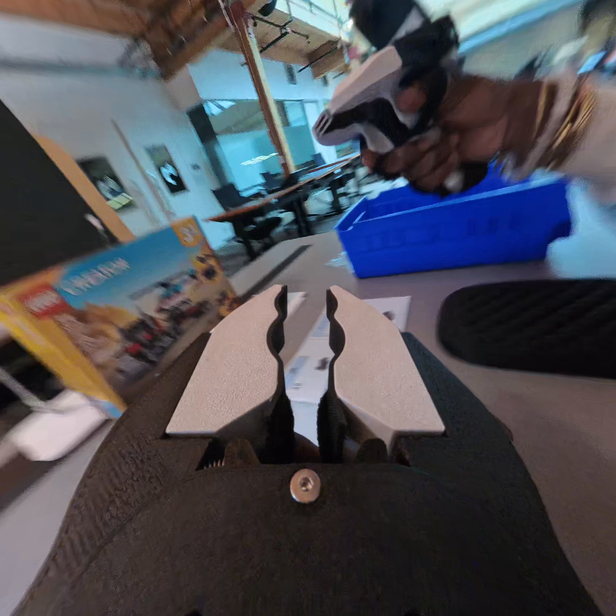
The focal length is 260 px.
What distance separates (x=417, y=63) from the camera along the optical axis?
16.9 cm

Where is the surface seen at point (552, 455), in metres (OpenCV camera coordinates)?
(0.153, 0.092, 0.161)

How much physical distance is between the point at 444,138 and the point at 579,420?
0.750 feet

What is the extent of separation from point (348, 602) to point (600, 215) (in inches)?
23.10

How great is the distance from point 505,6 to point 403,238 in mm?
6946

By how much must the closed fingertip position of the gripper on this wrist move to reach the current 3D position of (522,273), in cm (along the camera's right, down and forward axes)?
(27.3, -3.4, 18.4)

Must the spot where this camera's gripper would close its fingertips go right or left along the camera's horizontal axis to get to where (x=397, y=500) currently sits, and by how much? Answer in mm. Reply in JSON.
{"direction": "right", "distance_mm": 17}

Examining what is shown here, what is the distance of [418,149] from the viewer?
0.213 m

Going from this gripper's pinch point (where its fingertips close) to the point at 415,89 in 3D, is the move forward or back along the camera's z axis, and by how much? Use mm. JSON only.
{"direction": "forward", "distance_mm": 33}

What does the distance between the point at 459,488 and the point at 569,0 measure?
7766mm

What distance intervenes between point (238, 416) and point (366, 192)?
5545 mm

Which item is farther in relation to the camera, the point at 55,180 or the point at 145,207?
the point at 145,207

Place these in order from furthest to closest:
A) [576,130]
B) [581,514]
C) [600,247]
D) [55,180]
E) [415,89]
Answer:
[55,180]
[600,247]
[576,130]
[415,89]
[581,514]

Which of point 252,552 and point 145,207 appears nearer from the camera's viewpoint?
point 252,552

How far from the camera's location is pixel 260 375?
3.05 inches

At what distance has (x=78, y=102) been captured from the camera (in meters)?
3.510

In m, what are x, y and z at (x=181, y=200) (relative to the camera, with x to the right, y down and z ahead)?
(-2.356, -1.993, 4.799)

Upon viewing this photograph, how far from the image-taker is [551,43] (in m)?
4.297

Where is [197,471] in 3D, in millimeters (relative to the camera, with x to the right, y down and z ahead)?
(-24, 35, 55)

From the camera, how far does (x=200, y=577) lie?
0.129ft

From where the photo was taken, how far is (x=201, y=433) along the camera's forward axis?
0.063m

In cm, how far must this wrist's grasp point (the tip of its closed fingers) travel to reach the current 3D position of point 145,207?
524.2

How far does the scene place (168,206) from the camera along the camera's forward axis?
461.8 centimetres

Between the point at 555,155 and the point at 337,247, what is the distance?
467mm

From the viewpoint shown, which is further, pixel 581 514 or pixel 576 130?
pixel 576 130

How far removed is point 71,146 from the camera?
3481mm

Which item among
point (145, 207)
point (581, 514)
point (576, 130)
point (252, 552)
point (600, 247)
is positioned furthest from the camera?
point (145, 207)
